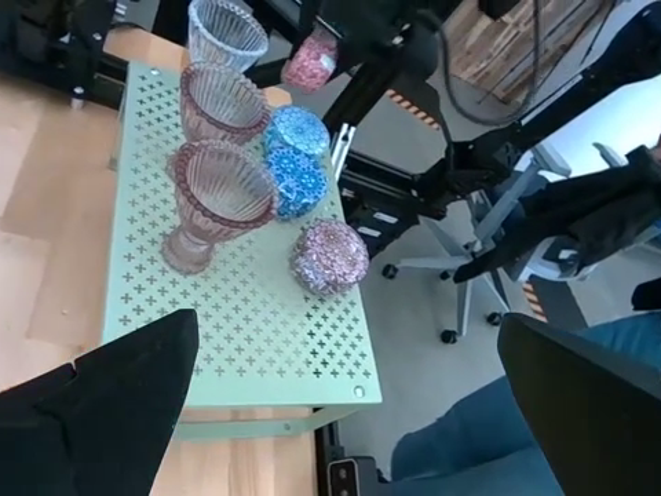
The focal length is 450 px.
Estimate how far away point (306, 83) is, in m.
0.450
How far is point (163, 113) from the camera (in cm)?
40.2
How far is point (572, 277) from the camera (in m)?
1.592
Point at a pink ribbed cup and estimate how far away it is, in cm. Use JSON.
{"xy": [226, 197], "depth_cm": 28.2}
